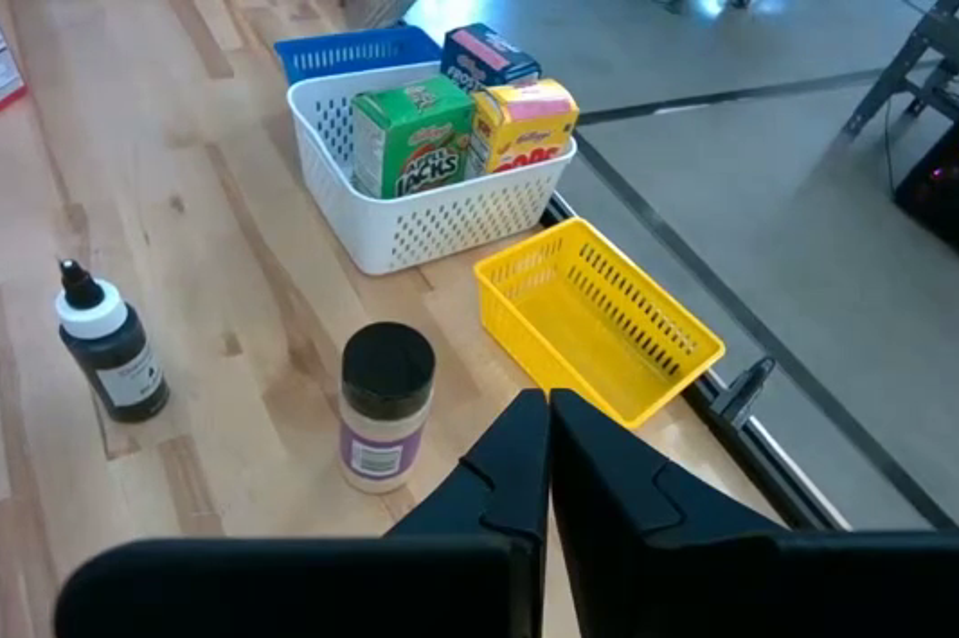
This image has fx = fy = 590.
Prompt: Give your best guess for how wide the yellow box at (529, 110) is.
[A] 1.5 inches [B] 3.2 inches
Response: [B]

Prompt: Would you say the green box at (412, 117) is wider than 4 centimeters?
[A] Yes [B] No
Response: [A]

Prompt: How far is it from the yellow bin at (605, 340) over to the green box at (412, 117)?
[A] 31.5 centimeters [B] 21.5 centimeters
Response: [B]

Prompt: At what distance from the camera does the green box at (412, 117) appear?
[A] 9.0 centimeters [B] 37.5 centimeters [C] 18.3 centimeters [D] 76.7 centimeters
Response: [B]

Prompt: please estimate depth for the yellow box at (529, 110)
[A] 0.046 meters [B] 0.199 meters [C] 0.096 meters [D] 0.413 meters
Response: [D]

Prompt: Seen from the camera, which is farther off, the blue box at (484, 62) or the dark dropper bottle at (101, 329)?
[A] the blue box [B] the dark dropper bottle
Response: [A]

